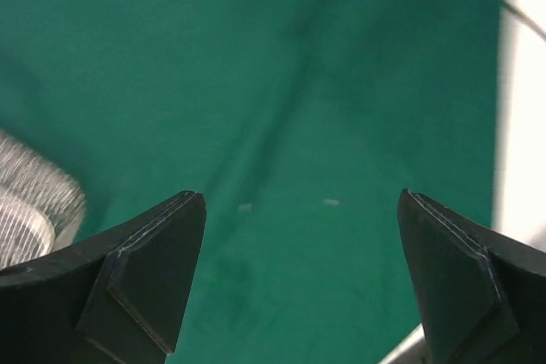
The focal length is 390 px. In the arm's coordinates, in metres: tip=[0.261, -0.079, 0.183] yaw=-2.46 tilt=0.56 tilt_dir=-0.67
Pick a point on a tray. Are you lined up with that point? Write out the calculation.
Tray: at (25, 208)
Spot straight below the gripper: (328, 97)
Offset right in the picture ≈ -0.229 m
Offset up in the picture ≈ -0.078 m
Picture right, in the arm's axes = (cos(yaw), sin(yaw)) = (cos(-2.46), sin(-2.46)) = (-0.777, -0.630)
Picture up, in the arm's axes = (-sin(yaw), cos(yaw)) = (0.630, -0.777)
Move = offset right × picture right + offset up × picture up = -0.229 × (-0.777, -0.630) + (-0.078) × (0.630, -0.777) = (0.129, 0.205) m
New position = tip + move = (0.261, -0.079) + (0.129, 0.205) = (0.390, 0.126) m
Distance to move = √(0.129² + 0.205²) = 0.242 m
Lined up (within 0.02 m)? 0.242 ≥ 0.02, so no
